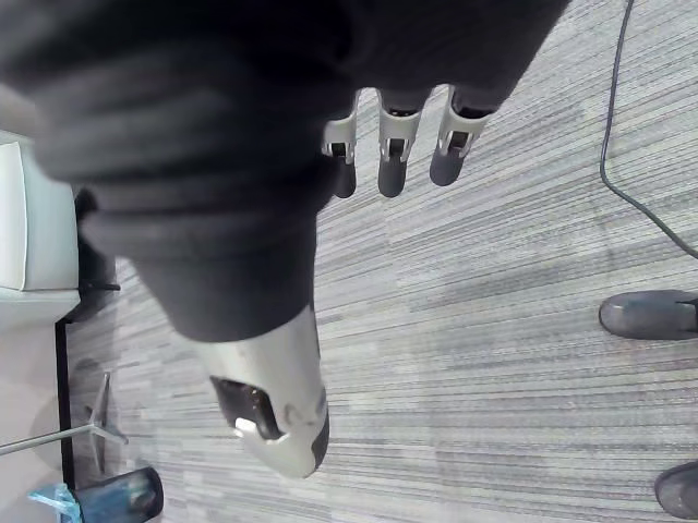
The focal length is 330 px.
Of the spot at pixel (482,484) and the spot at pixel (329,329), the more remote from the camera is the spot at pixel (329,329).
Measured from the camera, the spot at pixel (136,308) sits behind the spot at pixel (466,184) by 733 mm.
Between the spot at pixel (27,143) and the spot at pixel (388,161), the nearer to the camera turns out to be the spot at pixel (388,161).
